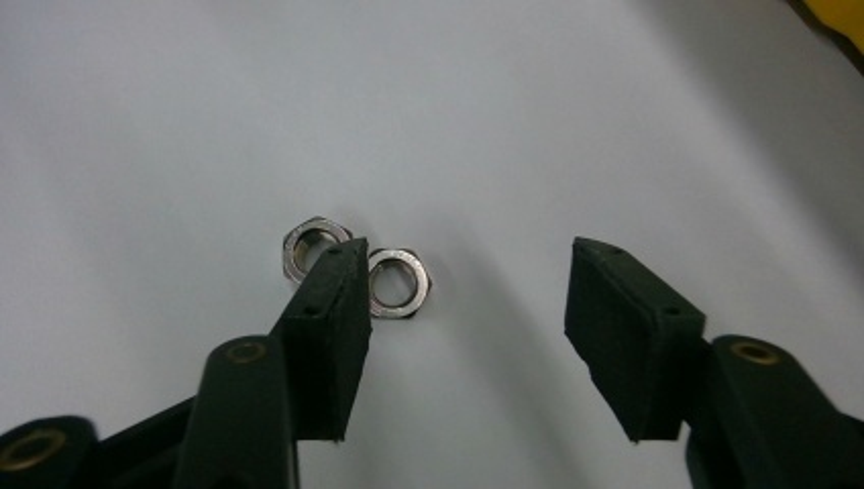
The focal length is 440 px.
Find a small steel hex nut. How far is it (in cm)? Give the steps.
Pixel: (382, 257)
Endpoints: (400, 249), (400, 316)
Span in the image = 316 - 249 = 67 px
Real span ≈ 2.1 cm
Distance from the camera = focal length * real span / span in the image = 440 * 2.1 / 67 = 13.8 cm
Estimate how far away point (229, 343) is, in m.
0.07
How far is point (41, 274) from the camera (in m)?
0.14
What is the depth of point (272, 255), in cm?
14.2
